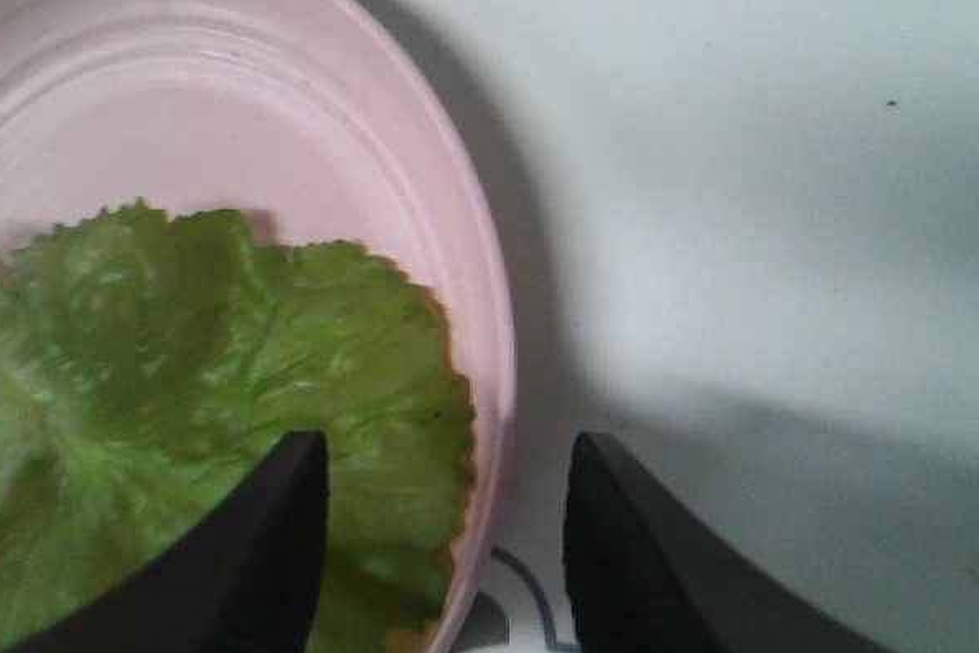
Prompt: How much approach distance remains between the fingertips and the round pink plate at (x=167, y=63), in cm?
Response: Approximately 11.5 centimetres

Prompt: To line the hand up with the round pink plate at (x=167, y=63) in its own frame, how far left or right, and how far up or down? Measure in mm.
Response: Left 70 millimetres, up 50 millimetres

